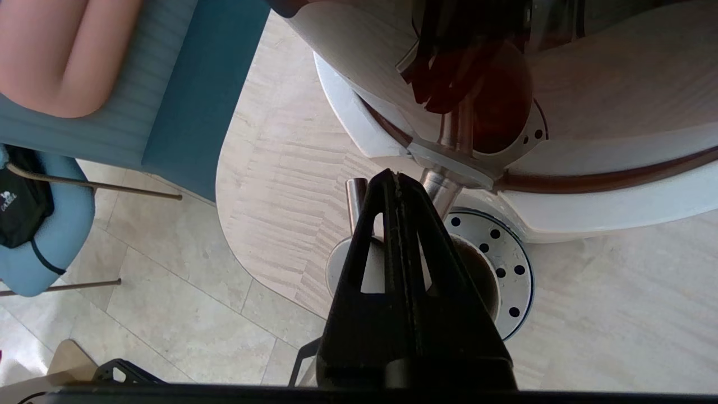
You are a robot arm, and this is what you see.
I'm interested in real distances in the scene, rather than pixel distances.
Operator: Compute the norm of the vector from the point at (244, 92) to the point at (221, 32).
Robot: ~58.6 centimeters
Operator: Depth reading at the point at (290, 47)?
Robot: ~46.1 centimeters
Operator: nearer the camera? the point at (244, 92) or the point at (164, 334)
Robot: the point at (244, 92)
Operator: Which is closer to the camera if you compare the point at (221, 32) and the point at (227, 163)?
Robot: the point at (227, 163)
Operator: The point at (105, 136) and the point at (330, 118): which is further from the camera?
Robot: the point at (105, 136)
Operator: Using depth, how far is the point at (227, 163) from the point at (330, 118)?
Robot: ~16.0 centimeters
